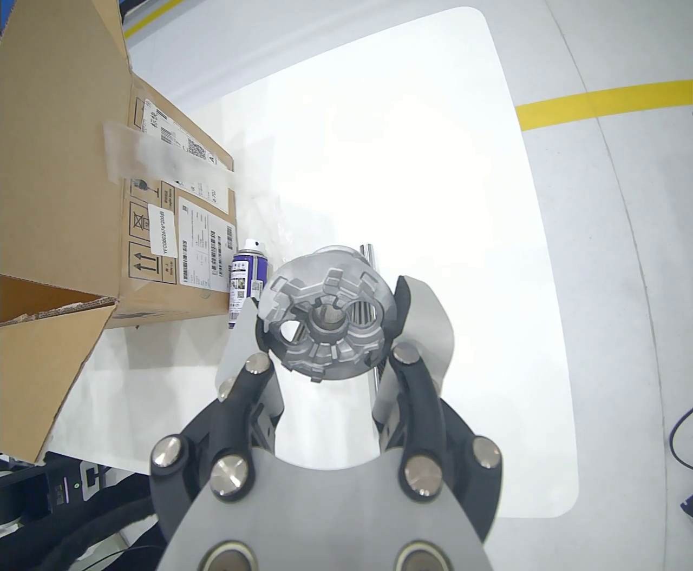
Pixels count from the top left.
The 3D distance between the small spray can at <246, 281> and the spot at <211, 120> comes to 29.6 centimetres.
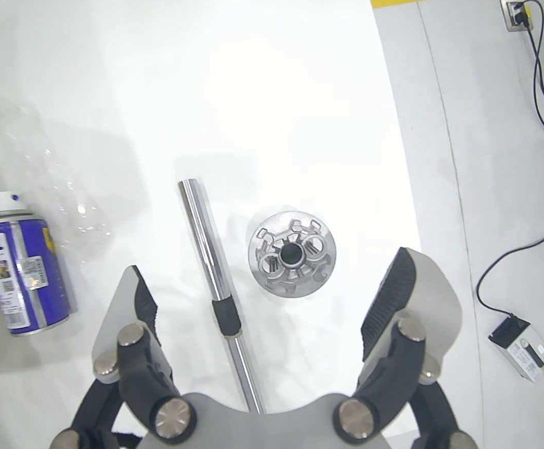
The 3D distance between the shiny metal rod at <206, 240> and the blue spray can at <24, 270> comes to 14.2 centimetres.
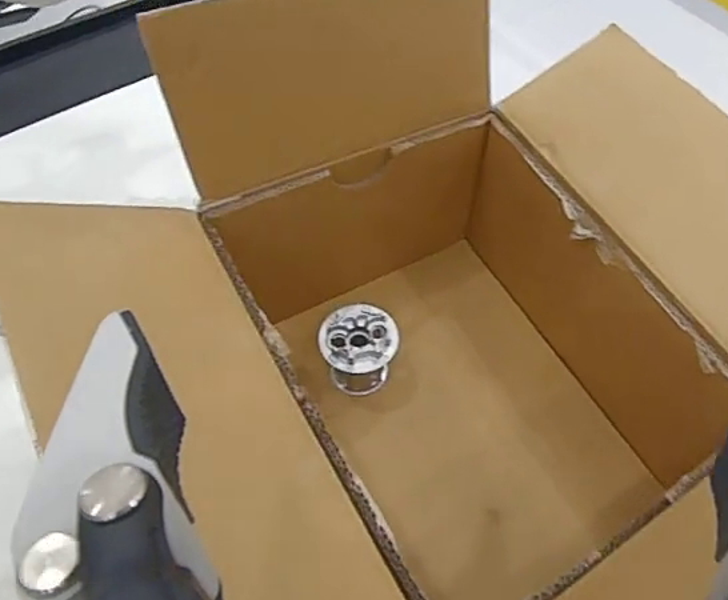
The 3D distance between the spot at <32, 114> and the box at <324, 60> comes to 80.8 centimetres.
